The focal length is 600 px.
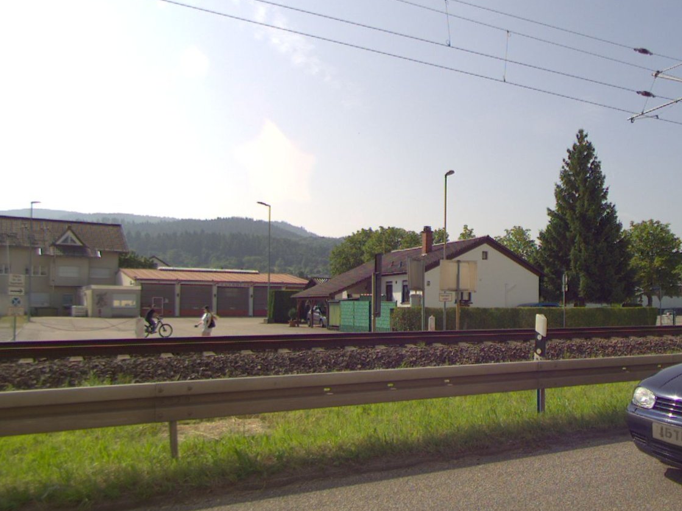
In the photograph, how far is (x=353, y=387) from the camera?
18.7ft

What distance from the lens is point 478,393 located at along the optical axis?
763 cm

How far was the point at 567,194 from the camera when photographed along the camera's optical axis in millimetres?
42487

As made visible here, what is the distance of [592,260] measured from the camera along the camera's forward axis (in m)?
39.1

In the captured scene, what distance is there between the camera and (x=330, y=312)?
3901 cm

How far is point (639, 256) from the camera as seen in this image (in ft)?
160

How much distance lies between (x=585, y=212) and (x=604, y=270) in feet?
13.7

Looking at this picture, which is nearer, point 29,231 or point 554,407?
point 554,407

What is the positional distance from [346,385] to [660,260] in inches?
1881

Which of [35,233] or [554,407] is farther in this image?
[35,233]

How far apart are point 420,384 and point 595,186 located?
38.9 meters

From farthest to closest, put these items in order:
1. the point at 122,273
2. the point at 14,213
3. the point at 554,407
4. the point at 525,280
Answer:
the point at 14,213
the point at 122,273
the point at 525,280
the point at 554,407

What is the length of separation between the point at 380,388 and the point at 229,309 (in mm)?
70123

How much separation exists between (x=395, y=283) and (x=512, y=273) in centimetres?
785

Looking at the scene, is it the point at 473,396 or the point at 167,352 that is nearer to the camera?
the point at 473,396

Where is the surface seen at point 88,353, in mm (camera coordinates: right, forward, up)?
(-3793, 9710, -1459)

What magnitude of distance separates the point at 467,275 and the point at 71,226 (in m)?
71.4

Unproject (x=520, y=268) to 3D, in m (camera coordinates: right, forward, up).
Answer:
(12.07, 39.04, -0.80)

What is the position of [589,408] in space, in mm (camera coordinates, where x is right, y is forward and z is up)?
(2822, 6443, -1671)

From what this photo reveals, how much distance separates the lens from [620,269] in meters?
40.8

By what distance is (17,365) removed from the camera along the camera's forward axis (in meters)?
8.47

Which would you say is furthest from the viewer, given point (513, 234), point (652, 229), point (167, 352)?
point (513, 234)

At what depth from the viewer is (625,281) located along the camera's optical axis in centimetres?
4039
